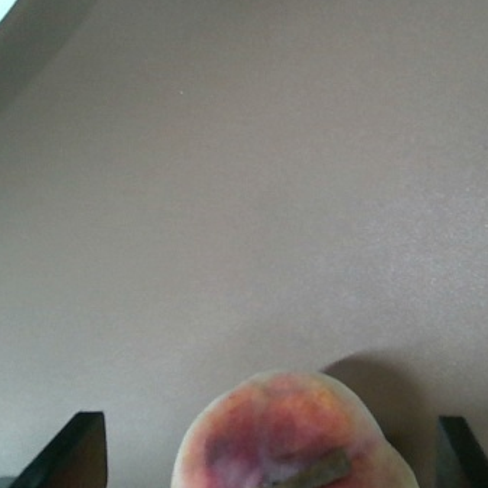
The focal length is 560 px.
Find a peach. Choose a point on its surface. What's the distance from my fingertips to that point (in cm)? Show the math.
Where the fingertips would meet: at (276, 427), depth ~ 16.4 cm
Peach: at (297, 478), depth ~ 14.9 cm
Forward = object depth - fingertip depth = 14.9 - 16.4 = -1.5 cm
Right of the fingertips ~ 0.7 cm
Down from the fingertips ~ 0.8 cm
Total distance = sqrt(forward**2 + right**2 + down**2) = sqrt((-1.5)**2 + 0.7**2 + 0.8**2) = 1.8 cm
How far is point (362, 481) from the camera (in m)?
0.148
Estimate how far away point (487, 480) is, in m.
0.116
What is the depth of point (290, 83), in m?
0.234
